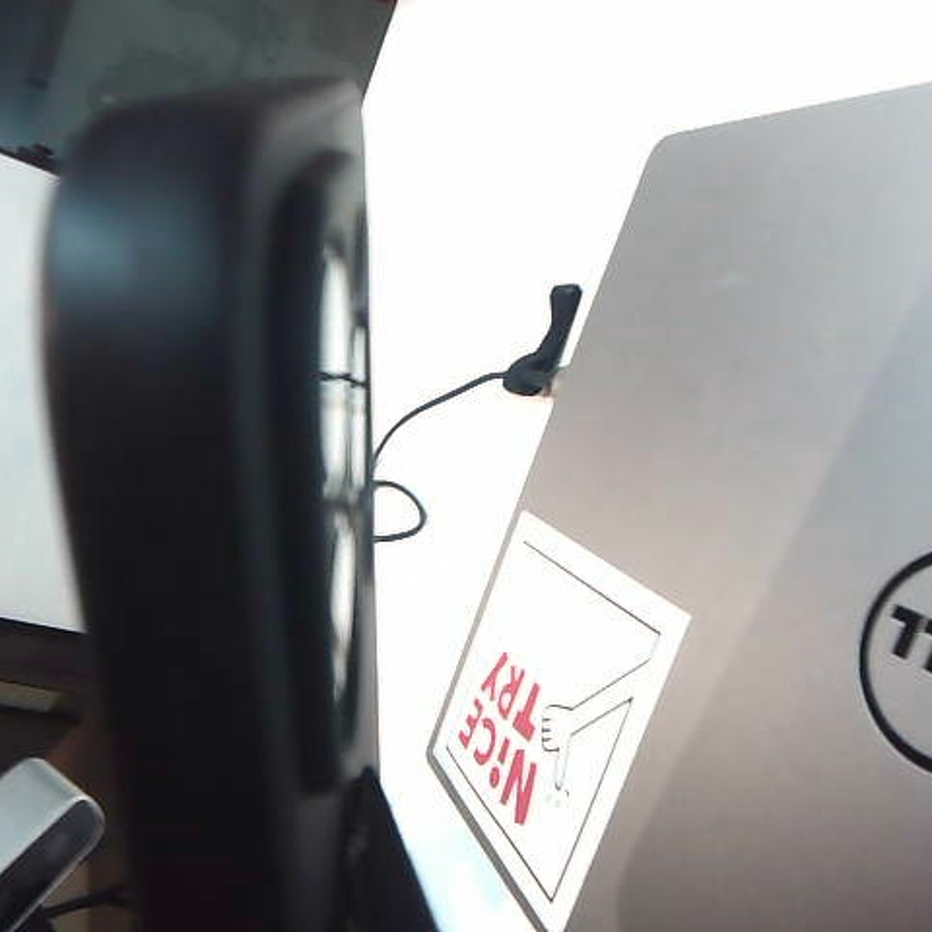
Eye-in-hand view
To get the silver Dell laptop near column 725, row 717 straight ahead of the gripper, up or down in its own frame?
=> down
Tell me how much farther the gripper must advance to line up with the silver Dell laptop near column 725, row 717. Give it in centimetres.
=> 7.6 centimetres
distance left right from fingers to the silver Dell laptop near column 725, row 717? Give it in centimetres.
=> right 7.9 centimetres
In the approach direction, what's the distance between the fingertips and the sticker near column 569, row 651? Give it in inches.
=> 5.0 inches
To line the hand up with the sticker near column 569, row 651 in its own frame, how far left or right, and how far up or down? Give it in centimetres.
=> right 5.6 centimetres and down 9.7 centimetres
